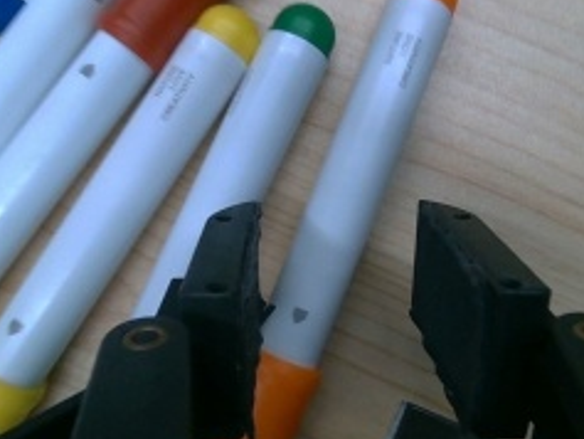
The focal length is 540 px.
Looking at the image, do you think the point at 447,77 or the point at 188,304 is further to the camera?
the point at 447,77

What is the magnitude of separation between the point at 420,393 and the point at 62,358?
0.267 ft

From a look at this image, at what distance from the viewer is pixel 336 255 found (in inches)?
4.43

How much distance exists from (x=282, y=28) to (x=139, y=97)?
0.036 meters

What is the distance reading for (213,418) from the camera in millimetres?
72

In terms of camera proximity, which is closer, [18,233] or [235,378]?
[235,378]

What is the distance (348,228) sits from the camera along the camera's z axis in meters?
0.113

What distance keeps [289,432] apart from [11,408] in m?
0.057

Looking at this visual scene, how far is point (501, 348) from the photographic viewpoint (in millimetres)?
70

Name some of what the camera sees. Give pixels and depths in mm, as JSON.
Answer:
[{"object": "orange marker", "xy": [363, 159], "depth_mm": 112}]

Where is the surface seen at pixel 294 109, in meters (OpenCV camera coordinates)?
(0.001, -0.024, 0.116)

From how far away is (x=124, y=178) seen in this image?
0.365 ft

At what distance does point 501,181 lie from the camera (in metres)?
0.124

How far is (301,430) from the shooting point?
12.2 centimetres

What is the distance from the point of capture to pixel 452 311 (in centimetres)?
7.9

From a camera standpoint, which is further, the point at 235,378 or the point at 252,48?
the point at 252,48

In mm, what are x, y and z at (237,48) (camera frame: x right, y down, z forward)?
(-12, -37, 116)

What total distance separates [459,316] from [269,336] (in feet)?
0.150
